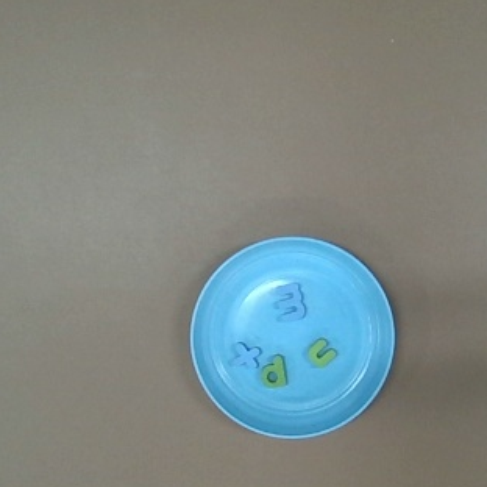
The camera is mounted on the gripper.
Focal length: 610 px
the blue plate real width (cm):
20.0
the blue plate z distance from camera (cm):
61.3
